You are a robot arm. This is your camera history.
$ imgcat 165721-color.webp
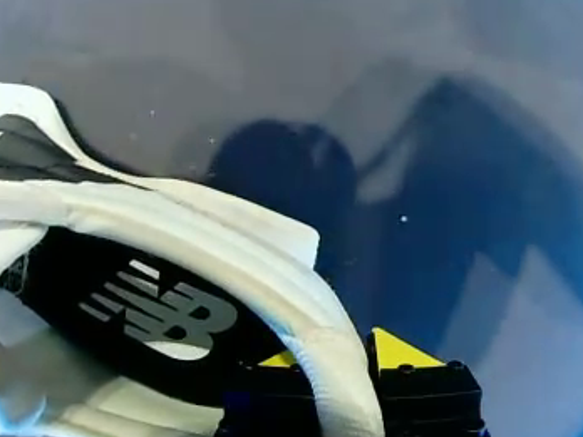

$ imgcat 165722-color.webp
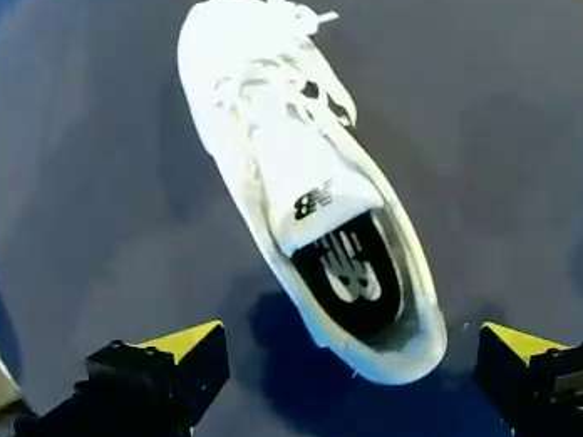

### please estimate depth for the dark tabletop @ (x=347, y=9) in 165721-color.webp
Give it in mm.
164 mm from the camera.

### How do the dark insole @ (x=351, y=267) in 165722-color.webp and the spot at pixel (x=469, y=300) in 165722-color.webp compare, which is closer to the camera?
The dark insole @ (x=351, y=267) in 165722-color.webp is the nearer one.

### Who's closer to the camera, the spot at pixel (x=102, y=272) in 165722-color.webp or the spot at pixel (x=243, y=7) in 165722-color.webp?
The spot at pixel (x=243, y=7) in 165722-color.webp is the nearer one.

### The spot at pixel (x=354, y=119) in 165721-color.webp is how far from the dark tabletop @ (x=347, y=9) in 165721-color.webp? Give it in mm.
Close to 63 mm.

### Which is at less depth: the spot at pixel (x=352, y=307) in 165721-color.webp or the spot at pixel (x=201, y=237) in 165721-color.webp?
Looks like the spot at pixel (x=201, y=237) in 165721-color.webp.

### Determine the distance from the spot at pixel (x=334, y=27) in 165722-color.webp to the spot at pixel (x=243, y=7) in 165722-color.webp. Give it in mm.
98 mm or so.

